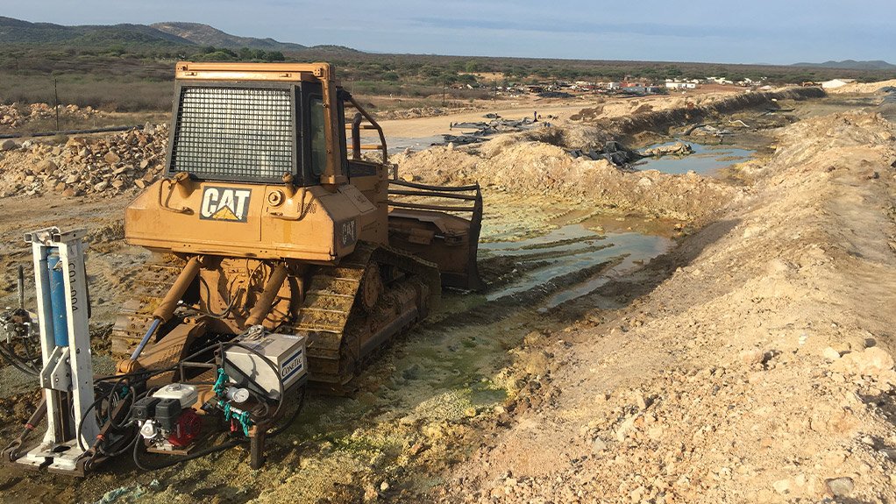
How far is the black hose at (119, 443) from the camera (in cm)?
527.3
